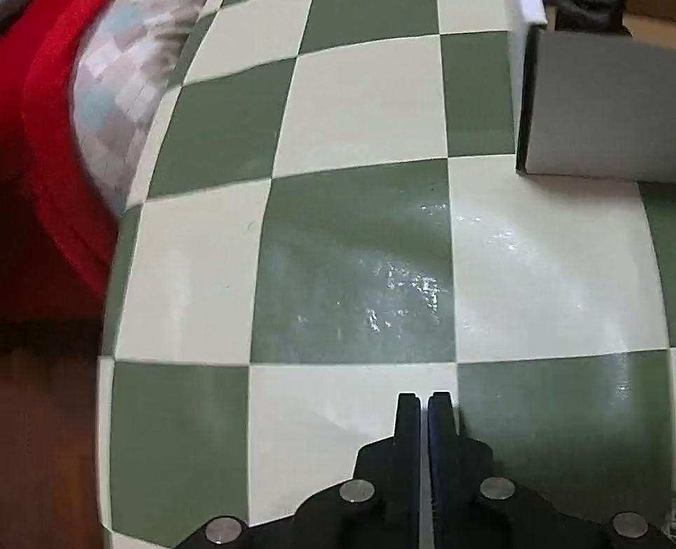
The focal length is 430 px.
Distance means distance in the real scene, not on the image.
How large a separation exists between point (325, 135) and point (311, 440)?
0.12 m

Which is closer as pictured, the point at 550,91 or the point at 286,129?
the point at 550,91

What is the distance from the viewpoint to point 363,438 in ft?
0.44

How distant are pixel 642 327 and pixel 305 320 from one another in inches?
4.65

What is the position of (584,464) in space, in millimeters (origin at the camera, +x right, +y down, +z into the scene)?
(75, 60, 108)

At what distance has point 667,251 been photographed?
119mm

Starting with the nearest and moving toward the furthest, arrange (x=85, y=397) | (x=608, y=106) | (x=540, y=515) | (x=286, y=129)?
1. (x=540, y=515)
2. (x=608, y=106)
3. (x=286, y=129)
4. (x=85, y=397)

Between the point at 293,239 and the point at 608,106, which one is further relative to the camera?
the point at 293,239

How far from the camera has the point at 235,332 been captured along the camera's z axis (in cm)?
16.1

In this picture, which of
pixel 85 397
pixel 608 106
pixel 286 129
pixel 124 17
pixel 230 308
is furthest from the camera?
pixel 85 397

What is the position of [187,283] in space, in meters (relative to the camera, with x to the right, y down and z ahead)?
(-0.065, 0.003, 0.177)

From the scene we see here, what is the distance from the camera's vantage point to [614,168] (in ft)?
0.42

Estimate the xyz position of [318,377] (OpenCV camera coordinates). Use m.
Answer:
(-0.007, 0.035, 0.145)

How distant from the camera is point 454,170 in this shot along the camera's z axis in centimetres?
15.6

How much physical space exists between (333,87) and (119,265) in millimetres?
134

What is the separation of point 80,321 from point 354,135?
2.807 feet

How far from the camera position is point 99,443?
167mm

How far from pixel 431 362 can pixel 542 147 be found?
82mm

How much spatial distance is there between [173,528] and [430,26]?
25.6 centimetres

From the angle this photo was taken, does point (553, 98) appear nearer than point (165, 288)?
Yes

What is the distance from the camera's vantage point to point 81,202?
0.977 feet

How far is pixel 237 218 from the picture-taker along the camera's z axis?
179mm

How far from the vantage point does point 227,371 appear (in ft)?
0.51
